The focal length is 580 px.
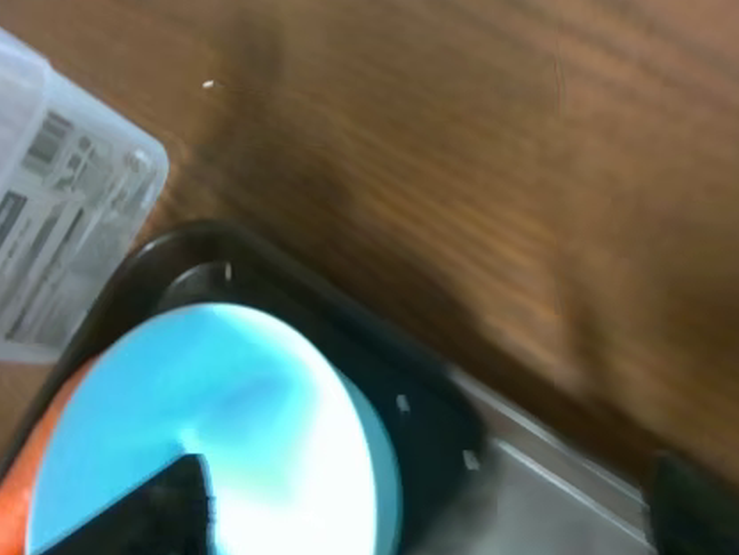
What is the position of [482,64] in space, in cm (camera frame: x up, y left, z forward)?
(8.3, -4.4, 22.2)

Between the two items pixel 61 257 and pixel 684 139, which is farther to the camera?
pixel 61 257

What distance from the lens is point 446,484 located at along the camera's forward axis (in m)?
0.18

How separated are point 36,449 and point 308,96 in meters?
0.17

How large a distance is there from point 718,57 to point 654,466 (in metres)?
0.14

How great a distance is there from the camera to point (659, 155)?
7.19 inches

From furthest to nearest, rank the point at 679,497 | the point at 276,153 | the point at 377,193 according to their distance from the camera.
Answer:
the point at 276,153, the point at 377,193, the point at 679,497

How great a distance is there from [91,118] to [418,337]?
0.499ft

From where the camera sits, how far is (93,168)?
242 mm

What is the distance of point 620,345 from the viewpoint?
0.17 metres

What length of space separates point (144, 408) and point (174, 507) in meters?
0.13

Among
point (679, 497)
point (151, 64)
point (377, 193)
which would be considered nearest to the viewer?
point (679, 497)

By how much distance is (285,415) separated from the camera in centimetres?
21.3

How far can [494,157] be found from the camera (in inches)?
8.24

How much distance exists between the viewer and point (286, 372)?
214 mm

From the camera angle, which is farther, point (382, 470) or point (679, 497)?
point (382, 470)

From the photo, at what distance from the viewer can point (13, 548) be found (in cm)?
23.0

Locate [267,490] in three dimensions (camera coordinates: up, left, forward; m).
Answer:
(-0.076, 0.036, 0.209)

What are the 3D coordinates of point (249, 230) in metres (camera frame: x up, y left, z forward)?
(0.020, 0.049, 0.251)

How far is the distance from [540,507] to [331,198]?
0.457ft

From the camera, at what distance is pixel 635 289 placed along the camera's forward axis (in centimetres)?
17.5

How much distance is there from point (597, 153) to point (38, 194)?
0.20m
